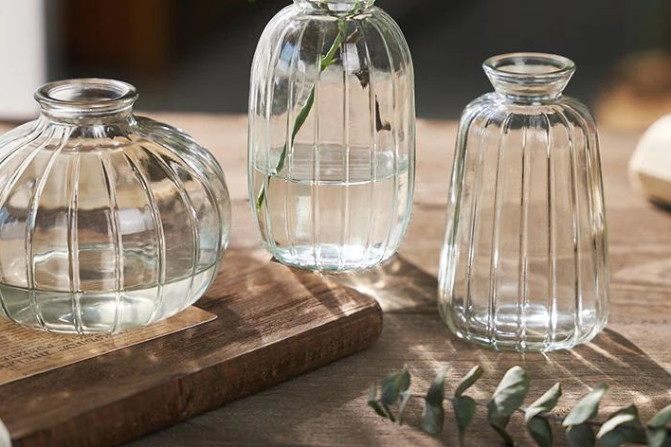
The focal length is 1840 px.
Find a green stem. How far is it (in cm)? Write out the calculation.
Position in the image: (302, 110)
Edges: (257, 210), (352, 11)
Apparent size = √((352 − 257)² + (210 − 11)²) = 221 px
Actual size ≈ 8.9 cm
Depth = focal length × actual size ÷ apparent size = 1840 × 8.9 ÷ 221 = 74.1 cm
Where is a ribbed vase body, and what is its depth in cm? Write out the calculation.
Position in the image: (524, 213)
Edges: (524, 349), (527, 54)
Apparent size = √((527 − 524)² + (349 − 54)²) = 295 px
Actual size ≈ 11.6 cm
Depth = focal length × actual size ÷ apparent size = 1840 × 11.6 ÷ 295 = 72.4 cm
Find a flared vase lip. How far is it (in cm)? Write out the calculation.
Position in the image: (85, 98)
Edges: (34, 98), (138, 96)
Apparent size = √((138 − 34)² + (98 − 96)²) = 104 px
Actual size ≈ 4.1 cm
Depth = focal length × actual size ÷ apparent size = 1840 × 4.1 ÷ 104 = 72.5 cm
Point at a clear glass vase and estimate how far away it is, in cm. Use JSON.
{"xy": [331, 132], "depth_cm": 75.7}
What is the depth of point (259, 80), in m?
0.761
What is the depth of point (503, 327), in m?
0.722
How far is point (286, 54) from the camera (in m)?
0.751
